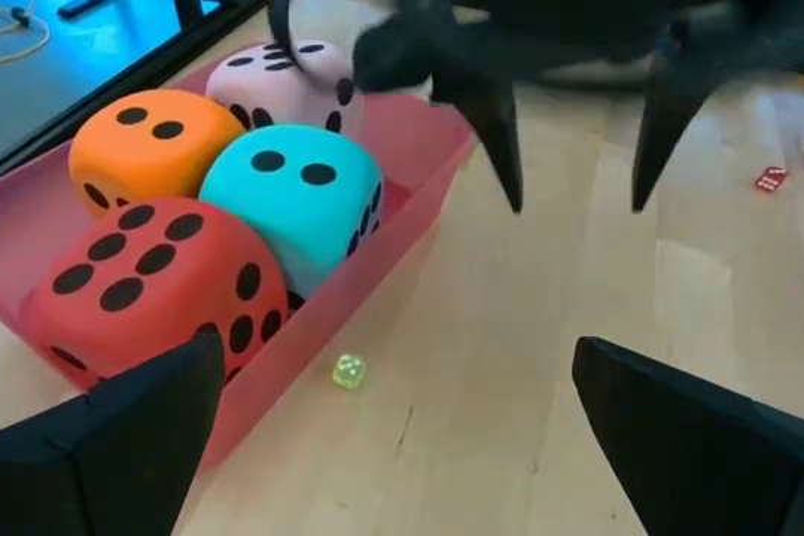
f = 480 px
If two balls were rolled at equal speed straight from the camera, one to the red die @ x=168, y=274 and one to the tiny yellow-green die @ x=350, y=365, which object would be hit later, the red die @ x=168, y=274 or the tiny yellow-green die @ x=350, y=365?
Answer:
the tiny yellow-green die
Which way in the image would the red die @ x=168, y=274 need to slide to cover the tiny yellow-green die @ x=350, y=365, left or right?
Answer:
right
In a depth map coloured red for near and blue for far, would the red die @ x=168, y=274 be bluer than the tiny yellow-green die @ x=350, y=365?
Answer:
no
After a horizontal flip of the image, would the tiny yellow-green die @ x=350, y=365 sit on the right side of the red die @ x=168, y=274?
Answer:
no
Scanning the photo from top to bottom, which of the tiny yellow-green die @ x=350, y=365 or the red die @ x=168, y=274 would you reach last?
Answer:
the tiny yellow-green die
